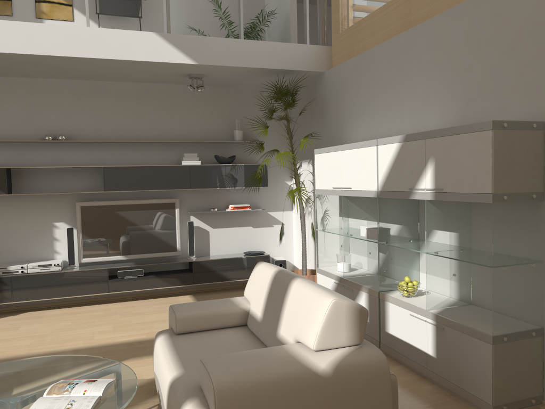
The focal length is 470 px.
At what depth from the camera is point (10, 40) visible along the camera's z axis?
14.6ft

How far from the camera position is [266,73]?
5.57 m

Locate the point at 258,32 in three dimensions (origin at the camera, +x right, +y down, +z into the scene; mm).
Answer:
(-220, -2683, 7355)

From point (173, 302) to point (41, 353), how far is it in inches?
70.8

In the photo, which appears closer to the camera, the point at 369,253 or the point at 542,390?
the point at 542,390

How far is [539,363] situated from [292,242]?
4.05 metres

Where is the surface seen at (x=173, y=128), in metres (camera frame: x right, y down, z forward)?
(-1.27, -0.97, 6.06)

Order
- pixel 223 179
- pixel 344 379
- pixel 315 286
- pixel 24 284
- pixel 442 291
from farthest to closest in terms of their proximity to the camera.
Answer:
1. pixel 223 179
2. pixel 24 284
3. pixel 442 291
4. pixel 315 286
5. pixel 344 379

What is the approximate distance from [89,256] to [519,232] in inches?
185

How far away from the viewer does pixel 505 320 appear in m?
2.79

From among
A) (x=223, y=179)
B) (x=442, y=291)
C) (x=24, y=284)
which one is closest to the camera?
(x=442, y=291)

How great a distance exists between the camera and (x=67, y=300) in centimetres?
572

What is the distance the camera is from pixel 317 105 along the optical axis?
5778mm

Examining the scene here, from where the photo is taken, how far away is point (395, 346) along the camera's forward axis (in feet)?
12.2

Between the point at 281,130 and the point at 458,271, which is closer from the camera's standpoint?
the point at 458,271

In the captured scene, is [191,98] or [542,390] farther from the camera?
[191,98]

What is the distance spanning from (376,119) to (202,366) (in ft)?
10.2

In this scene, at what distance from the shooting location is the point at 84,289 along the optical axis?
5.50m

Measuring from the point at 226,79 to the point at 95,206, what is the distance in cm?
223

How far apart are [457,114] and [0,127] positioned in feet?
16.0

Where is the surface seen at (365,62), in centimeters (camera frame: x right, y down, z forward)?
(93, -142, 470)

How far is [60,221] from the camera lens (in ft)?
18.6

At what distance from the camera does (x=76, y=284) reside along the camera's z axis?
5.47 meters
